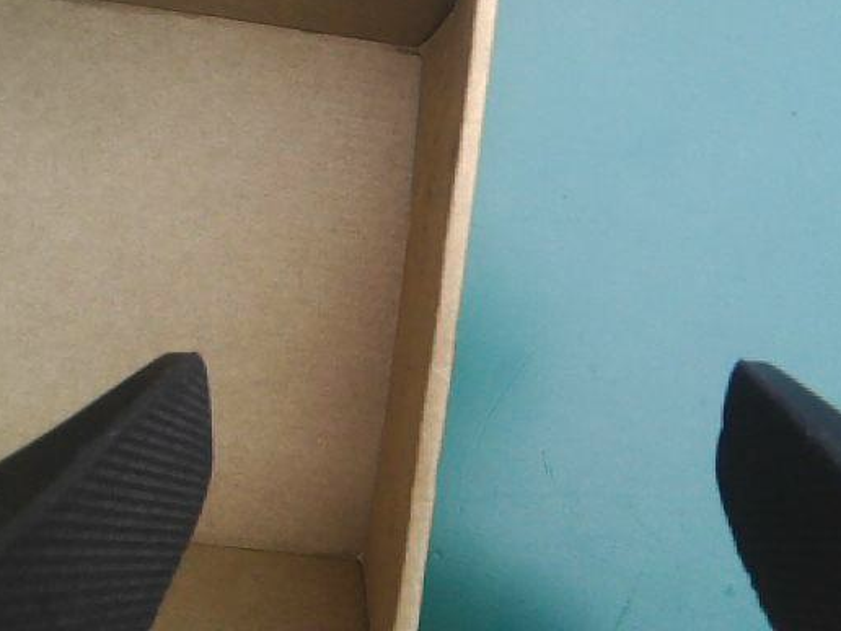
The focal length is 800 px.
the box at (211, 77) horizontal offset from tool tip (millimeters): 84 to the left
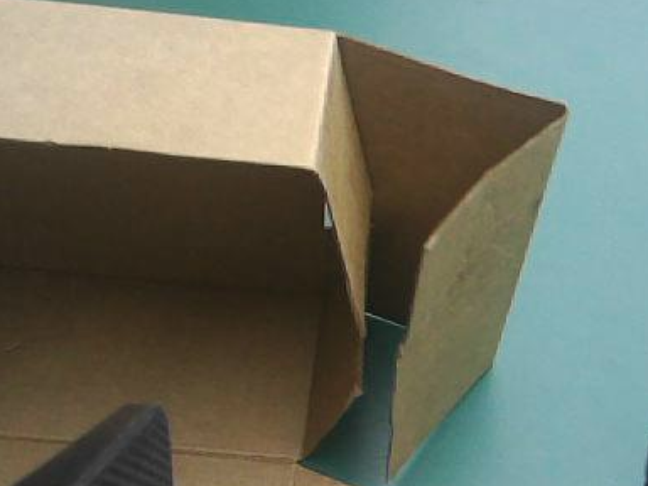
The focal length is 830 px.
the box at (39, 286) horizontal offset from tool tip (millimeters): 209 to the left
